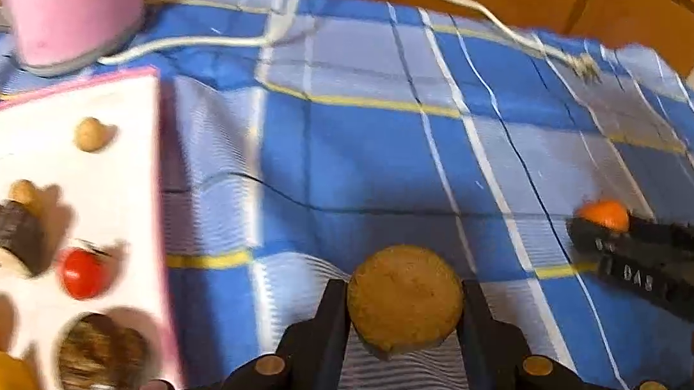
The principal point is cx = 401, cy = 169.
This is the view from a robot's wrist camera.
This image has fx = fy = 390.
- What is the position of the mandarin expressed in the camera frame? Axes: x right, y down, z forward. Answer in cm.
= 14.2, 1.9, 25.0
